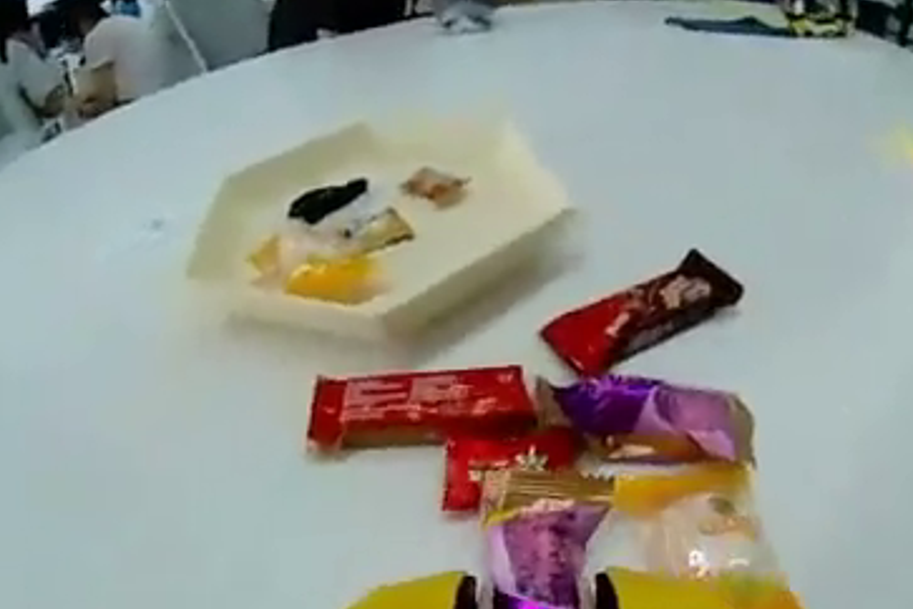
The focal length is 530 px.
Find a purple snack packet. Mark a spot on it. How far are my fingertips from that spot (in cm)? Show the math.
Where the fingertips would meet: at (512, 531), depth ~ 12.4 cm
Purple snack packet: at (640, 416), depth ~ 18.0 cm
Ahead = object depth - fingertip depth = 18.0 - 12.4 = 5.6 cm
Right of the fingertips ~ 4.3 cm
Down from the fingertips ~ -1.9 cm
Total distance = sqrt(ahead**2 + right**2 + down**2) = sqrt(5.6**2 + 4.3**2 + (-1.9)**2) = 7.3 cm
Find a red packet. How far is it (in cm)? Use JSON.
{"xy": [388, 408], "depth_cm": 19.0}
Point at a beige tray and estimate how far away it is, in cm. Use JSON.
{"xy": [421, 295], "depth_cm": 20.9}
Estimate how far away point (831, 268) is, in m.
0.276
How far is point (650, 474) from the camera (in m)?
0.174
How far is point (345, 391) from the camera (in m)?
0.197
